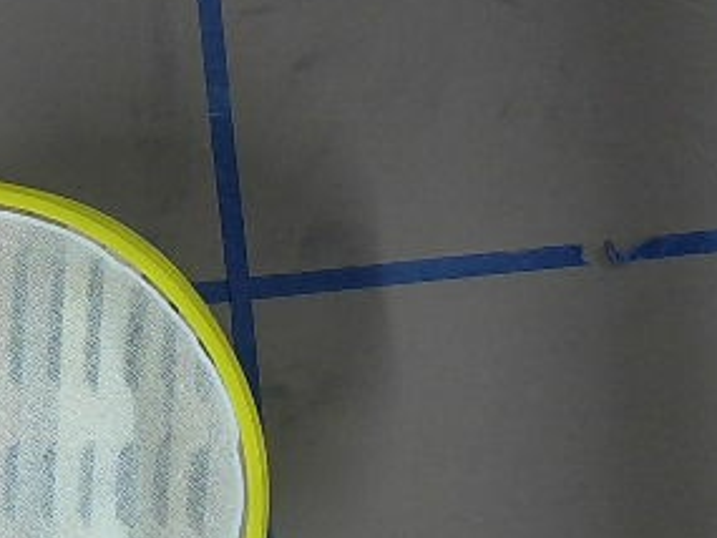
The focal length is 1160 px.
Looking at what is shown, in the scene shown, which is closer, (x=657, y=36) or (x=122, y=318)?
(x=122, y=318)

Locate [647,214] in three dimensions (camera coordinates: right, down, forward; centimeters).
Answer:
(12.8, -2.4, 53.7)

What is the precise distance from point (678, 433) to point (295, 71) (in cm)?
23.8

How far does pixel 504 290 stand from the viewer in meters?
0.529

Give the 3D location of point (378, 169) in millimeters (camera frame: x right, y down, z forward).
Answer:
(8, -44, 519)

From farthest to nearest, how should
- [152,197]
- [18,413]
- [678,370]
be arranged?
[678,370]
[152,197]
[18,413]

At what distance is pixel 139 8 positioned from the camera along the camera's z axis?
0.500 m

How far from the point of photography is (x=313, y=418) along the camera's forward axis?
0.519 m

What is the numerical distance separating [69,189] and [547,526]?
263 mm

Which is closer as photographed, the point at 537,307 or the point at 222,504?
the point at 222,504

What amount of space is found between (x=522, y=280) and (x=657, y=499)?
119mm

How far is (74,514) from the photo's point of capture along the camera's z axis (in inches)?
16.58

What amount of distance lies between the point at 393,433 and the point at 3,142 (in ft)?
0.707

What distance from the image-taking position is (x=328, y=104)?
20.24 inches

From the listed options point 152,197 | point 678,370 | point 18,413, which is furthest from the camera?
point 678,370

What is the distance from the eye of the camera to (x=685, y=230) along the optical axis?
54.0cm

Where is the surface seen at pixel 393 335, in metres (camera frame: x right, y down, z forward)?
(0.015, 0.030, 0.523)

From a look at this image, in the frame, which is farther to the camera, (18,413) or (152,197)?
(152,197)

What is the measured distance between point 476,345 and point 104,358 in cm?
18.2

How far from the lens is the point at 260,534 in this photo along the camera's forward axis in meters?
0.394

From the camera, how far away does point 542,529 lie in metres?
0.537

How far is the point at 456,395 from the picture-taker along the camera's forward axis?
528 mm

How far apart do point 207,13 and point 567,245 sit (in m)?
0.190
